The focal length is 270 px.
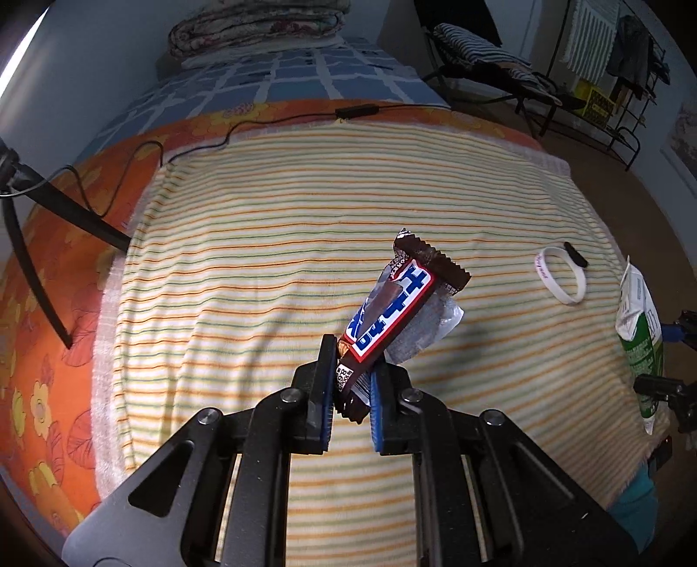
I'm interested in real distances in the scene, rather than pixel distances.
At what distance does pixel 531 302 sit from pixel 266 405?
8.42 inches

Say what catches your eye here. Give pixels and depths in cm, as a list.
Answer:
- candy bar wrapper (392,314): 10.9 cm
- white wristband (562,275): 20.7 cm
- chair (492,66): 56.5 cm
- striped blanket (262,271): 18.4 cm

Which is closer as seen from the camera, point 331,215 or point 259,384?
point 259,384

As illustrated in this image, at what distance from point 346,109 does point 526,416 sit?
1.362 ft

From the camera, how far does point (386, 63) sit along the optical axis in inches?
25.50

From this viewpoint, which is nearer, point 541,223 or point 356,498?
point 356,498

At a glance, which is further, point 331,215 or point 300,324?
point 331,215

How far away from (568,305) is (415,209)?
0.577ft

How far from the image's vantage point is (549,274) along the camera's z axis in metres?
0.192

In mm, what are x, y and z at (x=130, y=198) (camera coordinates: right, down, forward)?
(-271, -97, 240)

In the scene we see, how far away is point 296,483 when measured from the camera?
0.116 meters

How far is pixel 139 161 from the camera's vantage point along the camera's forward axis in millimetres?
286

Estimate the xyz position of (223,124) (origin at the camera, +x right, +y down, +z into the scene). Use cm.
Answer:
(-18.7, -22.5, 32.3)

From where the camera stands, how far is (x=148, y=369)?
13.8 cm

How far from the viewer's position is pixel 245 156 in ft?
0.825

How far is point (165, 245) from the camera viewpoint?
0.190 m

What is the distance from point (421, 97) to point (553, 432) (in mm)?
611

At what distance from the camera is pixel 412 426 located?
68 millimetres
